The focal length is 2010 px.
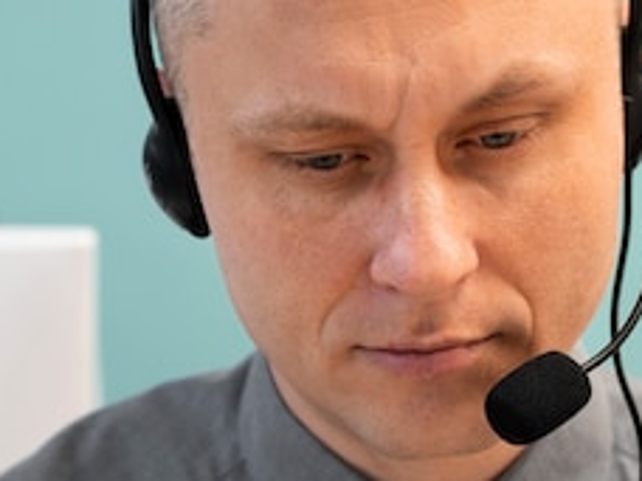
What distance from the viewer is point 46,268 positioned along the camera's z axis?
1053 mm

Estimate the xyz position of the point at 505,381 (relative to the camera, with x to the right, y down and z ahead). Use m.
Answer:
(0.09, 0.07, 0.94)

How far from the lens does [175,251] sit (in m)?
3.38

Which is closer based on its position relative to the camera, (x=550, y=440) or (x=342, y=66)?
(x=342, y=66)

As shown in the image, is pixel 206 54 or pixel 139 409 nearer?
pixel 206 54

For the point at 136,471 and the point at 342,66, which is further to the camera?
the point at 136,471

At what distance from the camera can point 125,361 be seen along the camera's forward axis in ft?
11.1

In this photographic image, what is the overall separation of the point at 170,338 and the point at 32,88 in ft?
1.60

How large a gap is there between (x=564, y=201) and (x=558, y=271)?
0.04m

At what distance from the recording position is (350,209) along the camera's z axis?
0.96 meters

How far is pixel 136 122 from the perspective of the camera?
3.41 meters

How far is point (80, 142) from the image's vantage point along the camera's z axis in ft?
11.1

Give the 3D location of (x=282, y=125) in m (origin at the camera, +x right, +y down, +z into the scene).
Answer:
(-0.02, -0.05, 0.94)

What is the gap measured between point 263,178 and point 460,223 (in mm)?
100

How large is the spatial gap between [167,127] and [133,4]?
7 centimetres

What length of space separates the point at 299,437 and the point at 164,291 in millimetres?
2297

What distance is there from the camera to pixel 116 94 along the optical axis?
3.40 m

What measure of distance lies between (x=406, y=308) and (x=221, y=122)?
130mm

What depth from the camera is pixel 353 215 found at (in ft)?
3.13

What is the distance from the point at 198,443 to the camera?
1152 millimetres

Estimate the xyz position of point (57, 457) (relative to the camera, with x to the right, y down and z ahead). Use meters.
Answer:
(-0.15, 0.12, 1.11)
